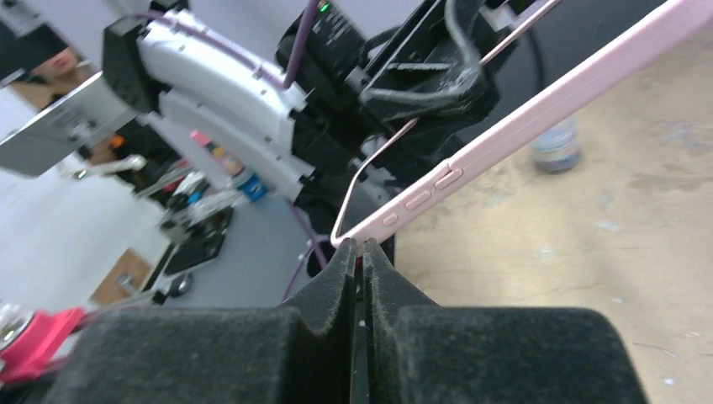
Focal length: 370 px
The gripper needs to line up with the pink phone case seen at (679, 17); what side-to-side move does that take?
Answer:
right by 0.089 m
What's the depth of the pink phone case seen at (679, 17) in this frame?
Answer:
0.099 m
The small round container seen at (556, 146), left or right of the fingertips, and how much?
Answer:
right by 0.230 m
Along the approach vector, what's the offset from the TCP to the small round container seen at (556, 146)?
Answer:
0.244 m
